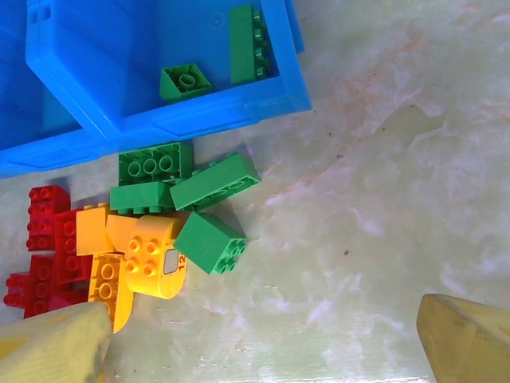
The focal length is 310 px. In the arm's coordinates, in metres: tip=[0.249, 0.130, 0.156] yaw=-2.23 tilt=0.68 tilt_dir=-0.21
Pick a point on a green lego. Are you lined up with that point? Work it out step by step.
Green lego: pixel (205, 239)
Spot straight below the gripper: (328, 270)
Offset right in the image ≈ -0.082 m
Offset up in the image ≈ 0.025 m
Image right, in the arm's axes = (cos(yaw), sin(yaw)) = (cos(-2.23), sin(-2.23)) = (-0.612, -0.790)
Image up, in the arm's axes = (-sin(yaw), cos(yaw)) = (0.790, -0.612)
Move = offset right · image right + offset up · image up = -0.082 · (-0.612, -0.790) + 0.025 · (0.790, -0.612) = (0.070, 0.049) m
Goal = tip + move = (0.249, 0.130) + (0.070, 0.049) = (0.319, 0.179) m
Length of the move = √(0.070² + 0.049²) = 0.085 m
Lined up (within 0.02 m)? 0.085 ≥ 0.02, so no
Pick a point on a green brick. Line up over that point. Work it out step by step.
Green brick: pixel (151, 197)
Spot straight below the gripper: (328, 270)
Offset right in the image ≈ -0.131 m
Offset up in the image ≈ 0.059 m
Image right, in the arm's axes = (cos(yaw), sin(yaw)) = (cos(-2.23), sin(-2.23)) = (-0.612, -0.790)
Image up, in the arm's axes = (-sin(yaw), cos(yaw)) = (0.790, -0.612)
Move = offset right · image right + offset up · image up = -0.131 · (-0.612, -0.790) + 0.059 · (0.790, -0.612) = (0.127, 0.067) m
Goal = tip + move = (0.249, 0.130) + (0.127, 0.067) = (0.376, 0.197) m
Length of the move = √(0.127² + 0.067²) = 0.144 m
Lined up before moving (within 0.02 m)? 0.144 ≥ 0.02, so no
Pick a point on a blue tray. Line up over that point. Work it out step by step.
Blue tray: pixel (100, 53)
Spot straight below the gripper: (328, 270)
Offset right in the image ≈ -0.137 m
Offset up in the image ≈ 0.156 m
Image right, in the arm's axes = (cos(yaw), sin(yaw)) = (cos(-2.23), sin(-2.23)) = (-0.612, -0.790)
Image up, in the arm's axes = (-sin(yaw), cos(yaw)) = (0.790, -0.612)
Move = offset right · image right + offset up · image up = -0.137 · (-0.612, -0.790) + 0.156 · (0.790, -0.612) = (0.207, 0.013) m
Goal = tip + move = (0.249, 0.130) + (0.207, 0.013) = (0.456, 0.143) m
Length of the move = √(0.207² + 0.013²) = 0.207 m
Lined up before moving (within 0.02 m)? 0.207 ≥ 0.02, so no
